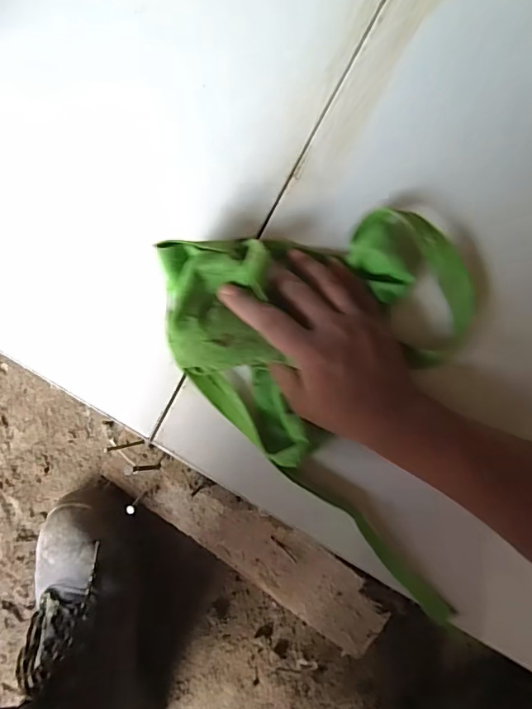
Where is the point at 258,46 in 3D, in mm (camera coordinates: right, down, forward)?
(-6, -251, 397)

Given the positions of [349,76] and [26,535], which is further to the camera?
[26,535]

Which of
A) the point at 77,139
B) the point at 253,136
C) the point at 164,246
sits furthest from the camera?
the point at 77,139

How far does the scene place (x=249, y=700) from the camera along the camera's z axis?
492 millimetres

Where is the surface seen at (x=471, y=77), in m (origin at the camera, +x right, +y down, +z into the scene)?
(0.159, -0.214, 0.377)

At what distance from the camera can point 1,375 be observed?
51.8 centimetres

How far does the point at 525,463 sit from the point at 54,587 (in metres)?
0.42

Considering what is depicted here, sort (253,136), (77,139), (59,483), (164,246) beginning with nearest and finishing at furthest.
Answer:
1. (164,246)
2. (253,136)
3. (77,139)
4. (59,483)

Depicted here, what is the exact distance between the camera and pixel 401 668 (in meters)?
0.45

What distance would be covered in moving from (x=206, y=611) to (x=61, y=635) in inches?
5.39

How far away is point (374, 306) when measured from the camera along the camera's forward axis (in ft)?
1.21

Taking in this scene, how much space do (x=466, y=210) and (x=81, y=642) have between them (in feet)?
1.60

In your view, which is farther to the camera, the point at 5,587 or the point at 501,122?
the point at 5,587

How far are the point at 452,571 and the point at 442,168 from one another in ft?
1.45

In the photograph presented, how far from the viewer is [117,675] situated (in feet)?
1.45

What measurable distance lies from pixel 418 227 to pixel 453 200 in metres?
0.05

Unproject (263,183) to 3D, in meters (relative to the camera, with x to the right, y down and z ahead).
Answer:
(-0.002, -0.140, 0.401)

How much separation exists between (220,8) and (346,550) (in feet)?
1.50

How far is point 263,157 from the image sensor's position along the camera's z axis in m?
0.40

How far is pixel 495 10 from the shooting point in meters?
0.37

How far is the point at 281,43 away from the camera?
0.39 meters

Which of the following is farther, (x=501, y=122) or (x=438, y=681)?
(x=438, y=681)

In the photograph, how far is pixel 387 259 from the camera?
1.171 ft
